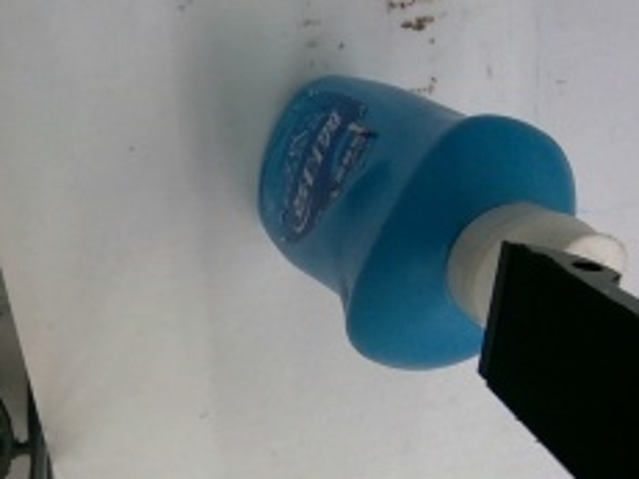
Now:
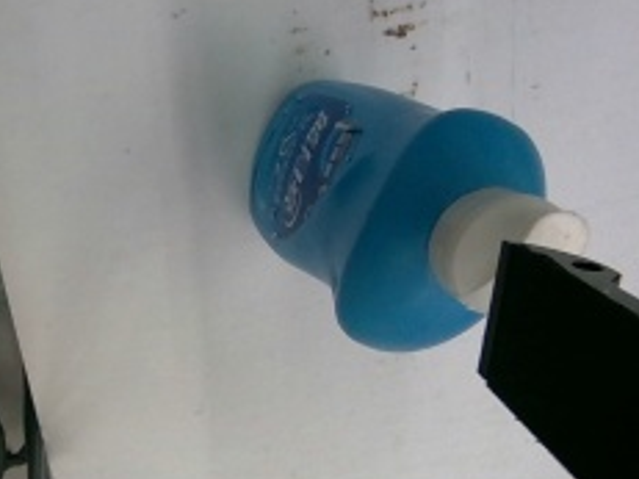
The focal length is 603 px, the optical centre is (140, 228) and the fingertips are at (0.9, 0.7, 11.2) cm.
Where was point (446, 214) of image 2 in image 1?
[467, 231]
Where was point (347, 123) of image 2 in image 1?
[361, 125]
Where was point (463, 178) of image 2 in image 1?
[487, 192]
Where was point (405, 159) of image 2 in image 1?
[423, 169]
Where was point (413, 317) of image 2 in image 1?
[428, 337]
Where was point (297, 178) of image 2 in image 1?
[307, 181]
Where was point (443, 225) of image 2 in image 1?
[464, 243]
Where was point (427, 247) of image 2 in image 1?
[446, 267]
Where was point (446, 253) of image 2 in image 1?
[467, 274]
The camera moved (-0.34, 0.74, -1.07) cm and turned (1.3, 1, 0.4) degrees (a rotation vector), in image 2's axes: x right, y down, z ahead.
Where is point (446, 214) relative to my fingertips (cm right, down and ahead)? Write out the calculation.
Match in image 1: (467, 231)
Lens distortion: small
Without the rotation = (467, 231) rotated by (-1.3, -1, -0.4) degrees = (454, 242)
Parallax in y = 242 - 214 = 28 px
Pixels from centre = 242 - 228 = 14 px
Depth = (focal length * move down - pixels from centre * move ahead) / parallax = (603 * 0.74 - 14 * (-1.07)) / 28 = (446.22 - (-14.98)) / 28 = 461.2 / 28 = 16.5 cm
Right of the camera = (x - centre x) * depth / focal length = (446 - 140) * 16.5 / 603 = 8.4 cm
Down from the camera = (y - centre y) * depth / focal length = (214 - 228) * 16.5 / 603 = -0.4 cm
From the fingertips = (right, down, depth) - fingertips = (8.4, -0.4, 16.5) - (0.9, 0.7, 11.2) = (7.5, -1.1, 5.3) cm
Between the fingers? no
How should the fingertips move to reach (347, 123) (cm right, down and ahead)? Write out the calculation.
Match in image 1: (361, 125)
Lens distortion: small
Without the rotation = (361, 125) rotated by (-1.3, -1, -0.4) degrees = (348, 138)
Parallax in y = 138 - 123 = 15 px
Pixels from centre = 138 - 228 = -90 px
Depth = (focal length * move down - pixels from centre * move ahead) / parallax = (603 * 0.74 - (-90) * (-1.07)) / 15 = (446.22 - 96.3) / 15 = 349.92 / 15 = 23.3 cm
Right of the camera = (x - centre x) * depth / focal length = (347 - 140) * 23.3 / 603 = 8.0 cm
Down from the camera = (y - centre y) * depth / focal length = (123 - 228) * 23.3 / 603 = -4.1 cm
From the fingertips = (right, down, depth) - fingertips = (8.0, -4.1, 23.3) - (0.9, 0.7, 11.2) = (7.1, -4.8, 12.1) cm
Between the fingers? no
